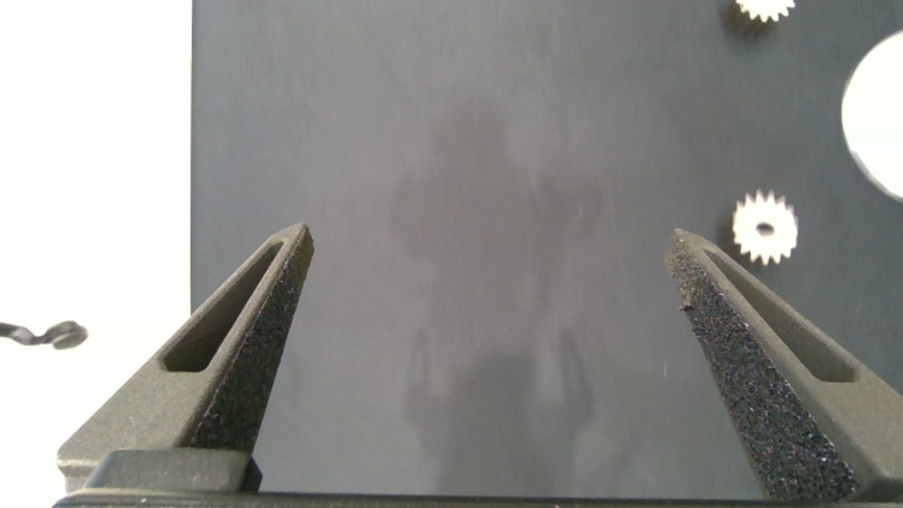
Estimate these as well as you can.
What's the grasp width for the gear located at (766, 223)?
Approximately 1.7 inches.
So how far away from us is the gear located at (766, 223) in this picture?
Maybe 12.3 inches.
